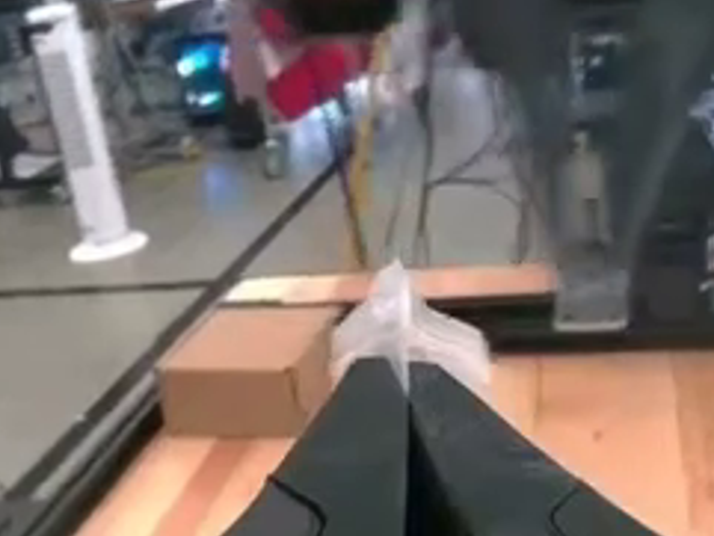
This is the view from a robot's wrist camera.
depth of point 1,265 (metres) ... 3.7
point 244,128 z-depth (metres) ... 4.4
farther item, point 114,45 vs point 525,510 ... point 114,45
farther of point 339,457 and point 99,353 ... point 99,353
